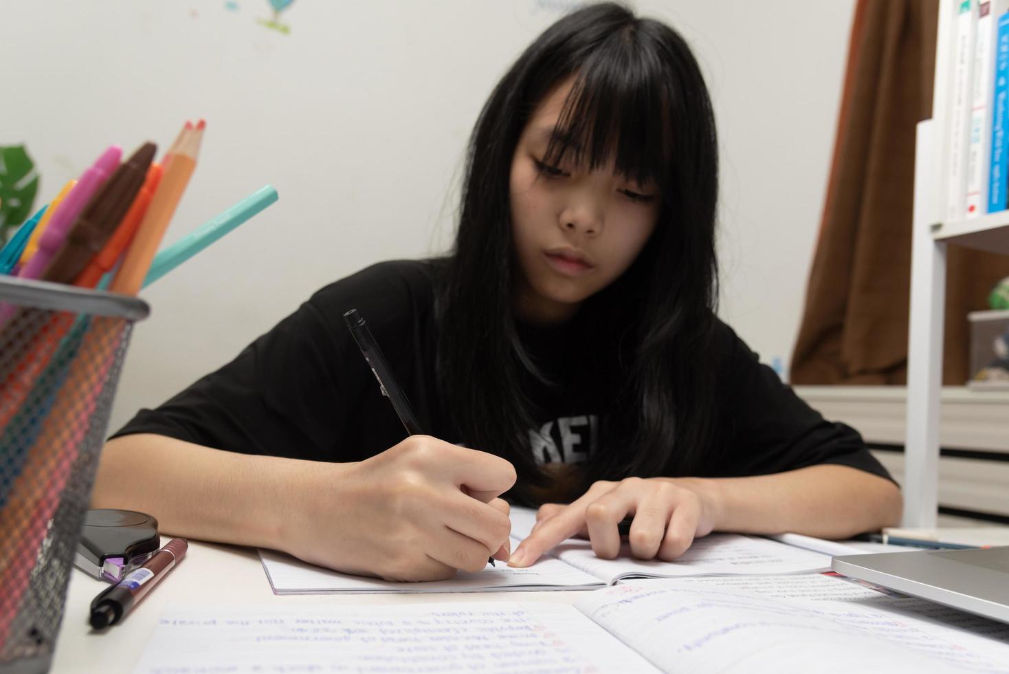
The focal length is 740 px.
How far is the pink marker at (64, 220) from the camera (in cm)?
25.5
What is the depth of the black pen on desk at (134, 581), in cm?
35.8
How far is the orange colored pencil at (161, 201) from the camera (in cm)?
26.4
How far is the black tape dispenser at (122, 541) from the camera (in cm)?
44.3
